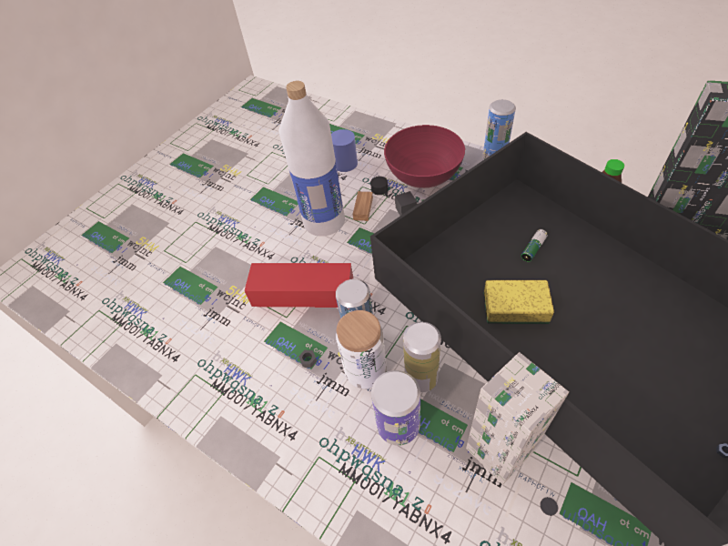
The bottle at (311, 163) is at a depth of 84.9 cm.
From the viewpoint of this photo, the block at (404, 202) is 98.9 cm away.
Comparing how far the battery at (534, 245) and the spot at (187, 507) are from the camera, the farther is the spot at (187, 507).
